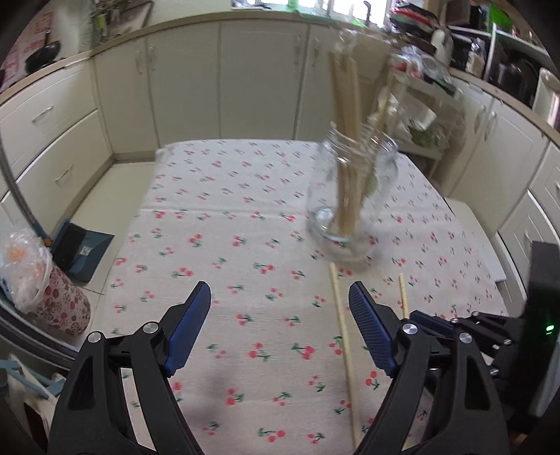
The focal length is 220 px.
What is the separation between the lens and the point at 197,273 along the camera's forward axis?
0.636ft

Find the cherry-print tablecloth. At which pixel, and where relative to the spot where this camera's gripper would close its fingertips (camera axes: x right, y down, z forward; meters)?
(245,217), offset (-0.038, -0.047, 0.121)

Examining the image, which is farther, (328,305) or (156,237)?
(156,237)

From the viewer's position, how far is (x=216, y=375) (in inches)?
5.23

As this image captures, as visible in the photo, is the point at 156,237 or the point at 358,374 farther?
the point at 156,237

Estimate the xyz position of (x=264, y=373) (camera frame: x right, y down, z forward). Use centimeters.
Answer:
(-1.1, 11.3, 13.9)

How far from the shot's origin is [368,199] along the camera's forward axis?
0.21m

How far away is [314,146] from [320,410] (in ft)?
1.34

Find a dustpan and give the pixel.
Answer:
[84,250]

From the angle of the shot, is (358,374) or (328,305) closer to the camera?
(358,374)

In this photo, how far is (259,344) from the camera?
0.513ft

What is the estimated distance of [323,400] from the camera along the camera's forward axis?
0.12 metres

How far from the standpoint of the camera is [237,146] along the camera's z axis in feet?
1.20

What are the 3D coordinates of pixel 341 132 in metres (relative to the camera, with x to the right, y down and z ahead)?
(0.058, -0.087, 0.179)

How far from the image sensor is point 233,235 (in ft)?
0.76

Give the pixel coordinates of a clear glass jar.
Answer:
(354, 196)

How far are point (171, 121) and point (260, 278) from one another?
1.07 m

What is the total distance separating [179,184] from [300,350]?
0.848 feet

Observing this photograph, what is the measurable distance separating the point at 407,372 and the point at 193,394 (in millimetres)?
150

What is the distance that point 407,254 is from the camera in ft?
0.77

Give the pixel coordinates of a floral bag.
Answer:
(53,298)
